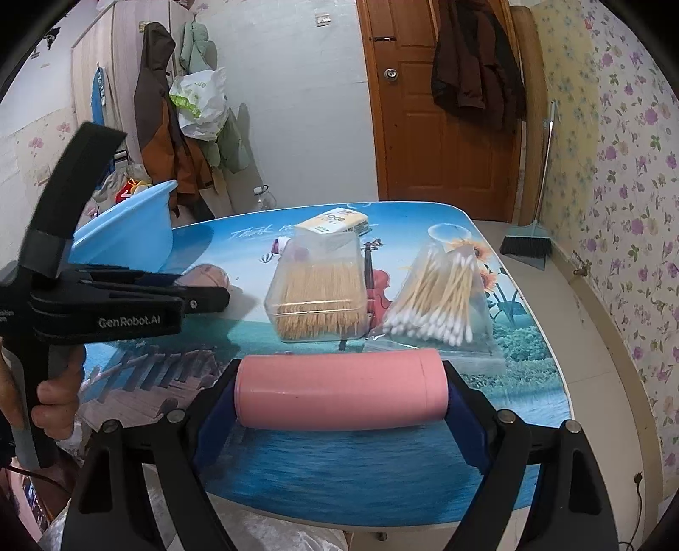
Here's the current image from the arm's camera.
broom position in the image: x=526, y=245
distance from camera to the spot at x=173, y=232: 0.390 m
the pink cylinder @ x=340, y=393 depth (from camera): 0.093 m
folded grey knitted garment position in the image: not in the image
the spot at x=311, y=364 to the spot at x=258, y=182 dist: 1.662 m
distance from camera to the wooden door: 1.149 m
